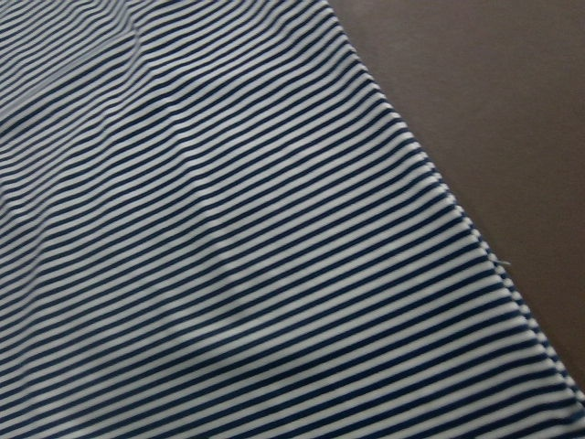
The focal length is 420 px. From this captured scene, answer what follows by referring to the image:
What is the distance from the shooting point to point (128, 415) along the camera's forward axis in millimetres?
235

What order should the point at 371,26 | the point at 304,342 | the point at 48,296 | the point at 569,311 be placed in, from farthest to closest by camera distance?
the point at 48,296, the point at 371,26, the point at 304,342, the point at 569,311

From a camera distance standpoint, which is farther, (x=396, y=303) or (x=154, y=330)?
(x=154, y=330)

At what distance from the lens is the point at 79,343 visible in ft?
0.836

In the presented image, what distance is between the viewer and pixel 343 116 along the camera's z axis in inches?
9.04

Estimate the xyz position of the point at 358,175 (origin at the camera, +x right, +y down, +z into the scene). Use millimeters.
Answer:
(34, -22, 220)

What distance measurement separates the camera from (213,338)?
0.745ft

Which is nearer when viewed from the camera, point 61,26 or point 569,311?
point 569,311

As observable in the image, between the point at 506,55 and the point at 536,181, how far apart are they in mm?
66

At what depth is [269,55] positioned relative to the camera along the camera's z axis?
0.864 ft

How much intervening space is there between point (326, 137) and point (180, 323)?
0.131m

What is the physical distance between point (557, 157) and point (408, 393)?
0.419ft

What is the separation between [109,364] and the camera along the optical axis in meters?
0.246

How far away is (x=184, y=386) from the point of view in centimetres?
22.8

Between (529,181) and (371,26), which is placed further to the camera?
(371,26)

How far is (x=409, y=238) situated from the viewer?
20.4 cm

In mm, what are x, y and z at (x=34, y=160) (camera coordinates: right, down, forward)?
(-190, -42, 309)

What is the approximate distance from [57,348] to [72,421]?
0.143 ft

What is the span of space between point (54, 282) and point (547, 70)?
1.001 feet

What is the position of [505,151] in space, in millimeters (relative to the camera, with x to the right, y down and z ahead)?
(101, -32, 200)

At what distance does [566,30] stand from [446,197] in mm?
100

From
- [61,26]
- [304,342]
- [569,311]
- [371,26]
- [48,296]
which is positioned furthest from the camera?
[61,26]

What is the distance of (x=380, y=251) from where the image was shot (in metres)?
0.208
